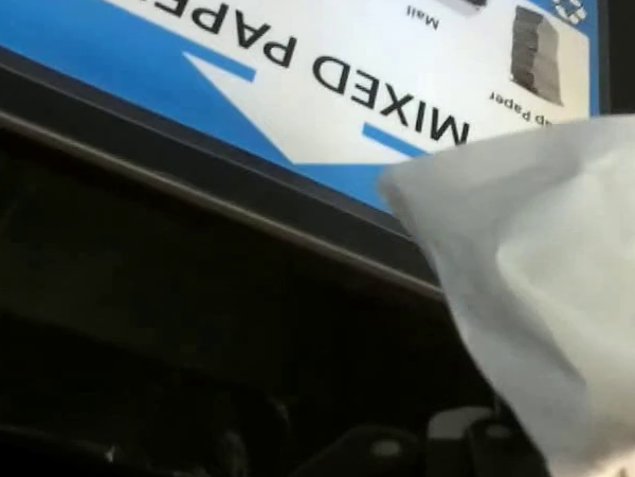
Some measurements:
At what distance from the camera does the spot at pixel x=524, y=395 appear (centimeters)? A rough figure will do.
Depth: 12cm.
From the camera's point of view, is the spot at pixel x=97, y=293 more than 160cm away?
no
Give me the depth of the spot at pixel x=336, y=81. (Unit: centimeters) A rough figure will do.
Close to 31cm.
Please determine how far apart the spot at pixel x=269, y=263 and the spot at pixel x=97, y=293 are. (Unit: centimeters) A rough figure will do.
Looks like 39cm.
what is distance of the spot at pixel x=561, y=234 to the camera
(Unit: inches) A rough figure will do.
Approximately 5in.
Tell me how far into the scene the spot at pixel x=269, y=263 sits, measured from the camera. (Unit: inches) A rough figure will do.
Roughly 11in from the viewpoint.
